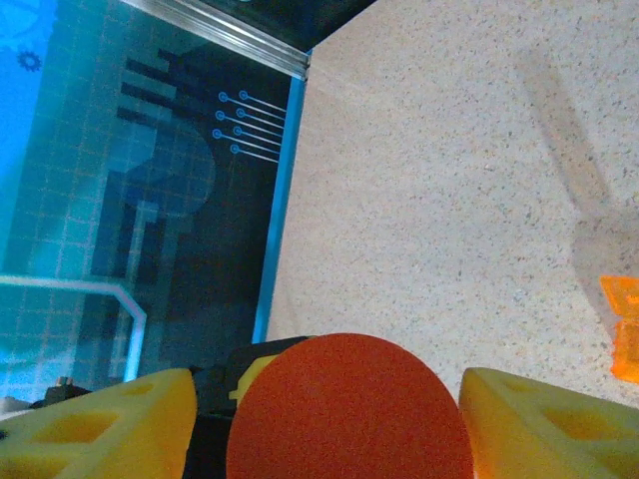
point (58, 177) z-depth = 23.8 inches
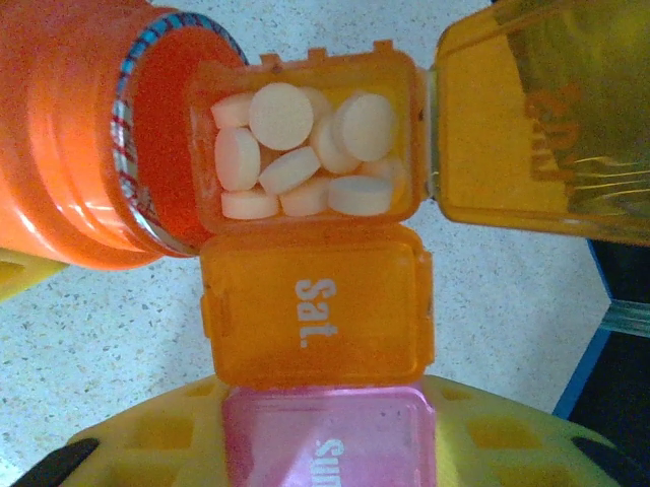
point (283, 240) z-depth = 2.7 inches
